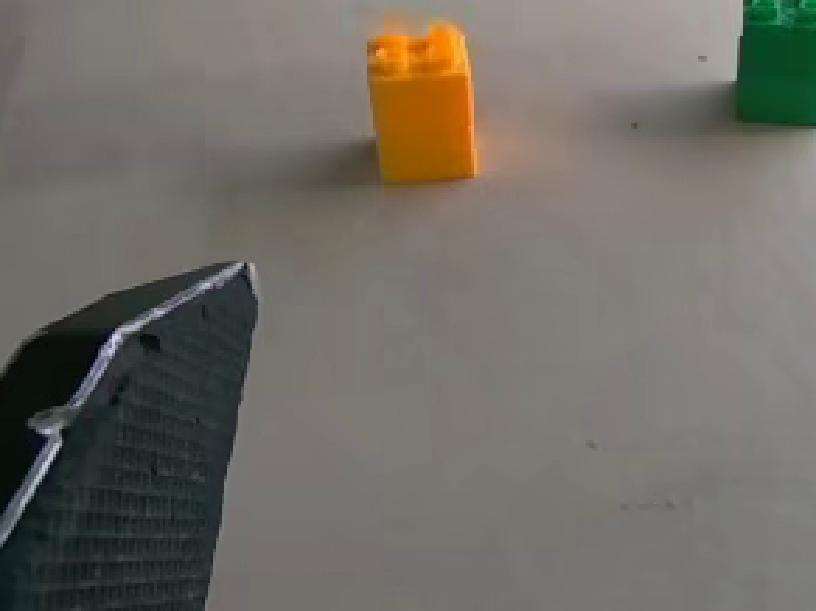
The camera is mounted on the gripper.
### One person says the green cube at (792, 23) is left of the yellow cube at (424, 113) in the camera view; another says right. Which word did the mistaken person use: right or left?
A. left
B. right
A

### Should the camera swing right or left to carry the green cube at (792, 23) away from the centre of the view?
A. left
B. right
A

